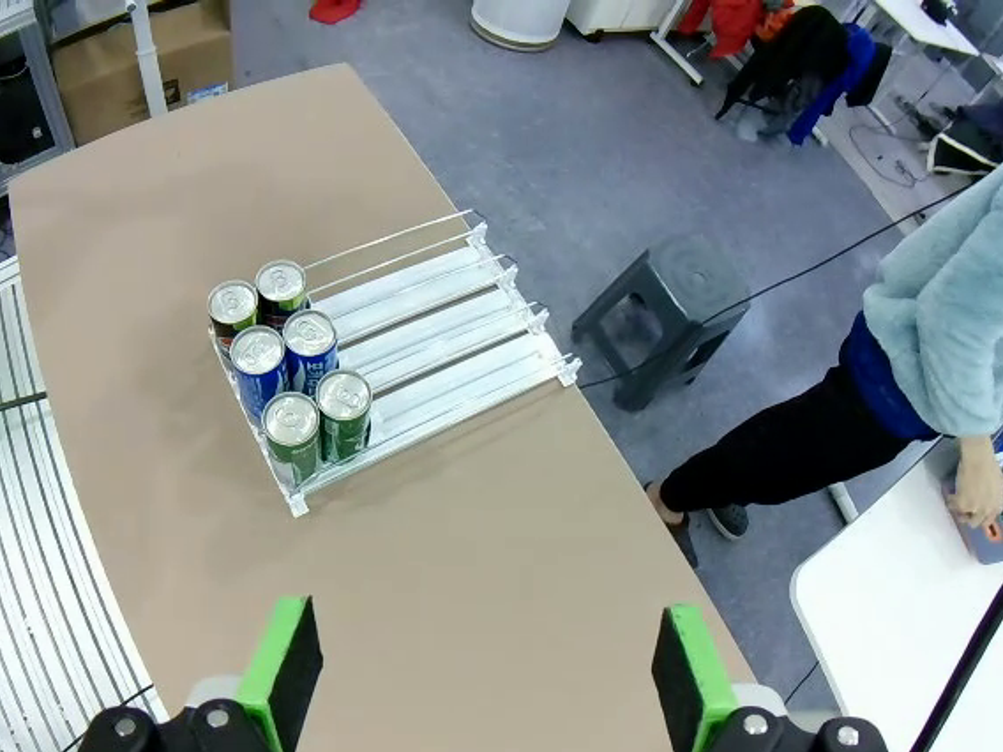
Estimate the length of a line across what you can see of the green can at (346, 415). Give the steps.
Actual size ≈ 4.2 cm
Opposite edges: (322, 415), (368, 415)
Size in pixels = 368 - 322 = 46 px
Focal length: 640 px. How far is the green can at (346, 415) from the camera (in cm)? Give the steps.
Distance = focal length · actual size / size in pixels = 640 · 4.2 / 46 = 58.4 cm
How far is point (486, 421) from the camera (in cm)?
73.9
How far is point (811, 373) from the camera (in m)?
2.057
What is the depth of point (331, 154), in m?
0.847
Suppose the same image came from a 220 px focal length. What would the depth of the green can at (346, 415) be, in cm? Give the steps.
Distance = focal length · actual size / size in pixels = 220 · 4.2 / 46 = 20.1 cm
